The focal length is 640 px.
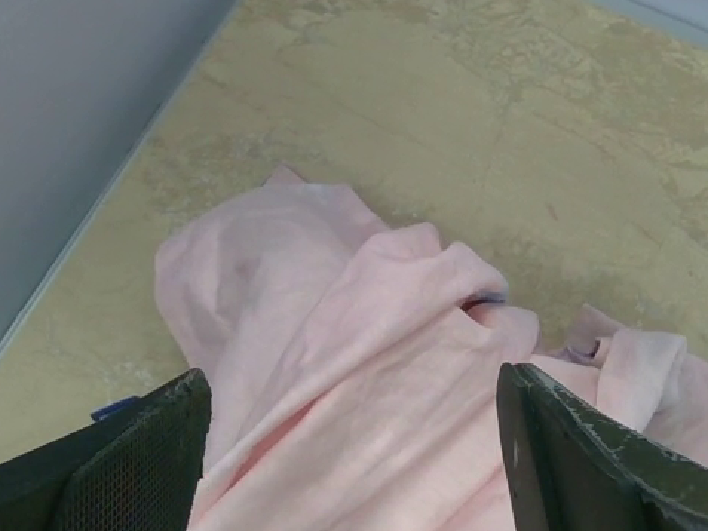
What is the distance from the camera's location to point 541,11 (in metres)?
0.500

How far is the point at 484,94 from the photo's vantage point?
475 mm

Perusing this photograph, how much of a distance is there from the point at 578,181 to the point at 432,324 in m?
0.205

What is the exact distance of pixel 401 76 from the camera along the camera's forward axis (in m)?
0.480

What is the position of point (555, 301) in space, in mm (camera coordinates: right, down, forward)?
(137, 25, 422)

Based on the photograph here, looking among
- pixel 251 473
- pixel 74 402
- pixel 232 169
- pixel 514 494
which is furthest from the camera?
pixel 232 169

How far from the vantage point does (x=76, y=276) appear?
43.1 centimetres

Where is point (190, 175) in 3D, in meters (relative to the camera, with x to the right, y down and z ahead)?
(-0.113, -0.063, 0.454)

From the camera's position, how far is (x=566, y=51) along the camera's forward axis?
0.488 m

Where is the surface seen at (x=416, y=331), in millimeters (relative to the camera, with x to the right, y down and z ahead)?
(31, 32, 312)

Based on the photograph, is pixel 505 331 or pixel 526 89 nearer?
pixel 505 331

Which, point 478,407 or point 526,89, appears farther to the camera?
point 526,89

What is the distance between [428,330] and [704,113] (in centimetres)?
31.7

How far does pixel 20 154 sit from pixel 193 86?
0.444ft

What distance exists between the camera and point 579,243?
17.15 inches

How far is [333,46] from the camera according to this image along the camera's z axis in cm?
48.8

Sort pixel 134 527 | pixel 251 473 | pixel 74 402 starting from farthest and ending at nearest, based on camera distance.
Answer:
pixel 74 402, pixel 251 473, pixel 134 527

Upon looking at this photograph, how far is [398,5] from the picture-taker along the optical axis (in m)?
0.502

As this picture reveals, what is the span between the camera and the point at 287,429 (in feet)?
1.003

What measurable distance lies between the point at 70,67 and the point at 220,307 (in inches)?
7.31

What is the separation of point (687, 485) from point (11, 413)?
41.7 centimetres

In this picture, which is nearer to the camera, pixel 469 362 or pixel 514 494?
pixel 514 494

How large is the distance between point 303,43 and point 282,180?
116 millimetres
